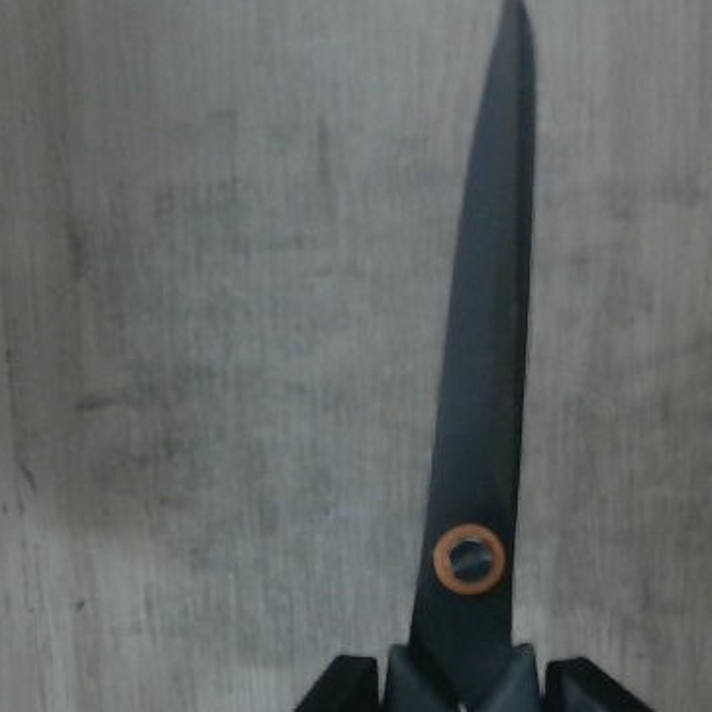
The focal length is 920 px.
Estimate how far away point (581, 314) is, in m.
0.175
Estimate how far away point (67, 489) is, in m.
0.186
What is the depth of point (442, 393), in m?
0.138
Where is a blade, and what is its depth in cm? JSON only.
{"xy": [457, 636], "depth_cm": 13.7}
